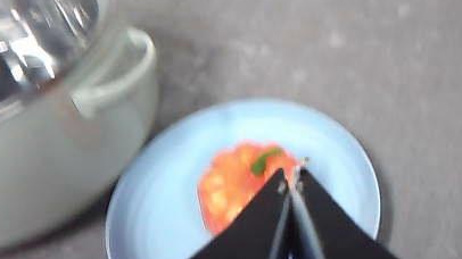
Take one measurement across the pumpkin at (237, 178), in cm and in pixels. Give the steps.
Actual size ≈ 6.8 cm
Edges: (200, 207), (279, 146)
Size in pixels = √((279 − 200)² + (207 − 146)²) = 100 px
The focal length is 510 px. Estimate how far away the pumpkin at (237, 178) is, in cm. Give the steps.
Distance from the camera = focal length × actual size ÷ size in pixels = 510 × 6.8 ÷ 100 = 34.7 cm
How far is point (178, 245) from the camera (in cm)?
37.9
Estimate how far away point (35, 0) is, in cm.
46.3
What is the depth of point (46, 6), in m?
0.465
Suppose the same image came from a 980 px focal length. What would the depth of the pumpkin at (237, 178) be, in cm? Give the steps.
Distance from the camera = focal length × actual size ÷ size in pixels = 980 × 6.8 ÷ 100 = 66.6 cm
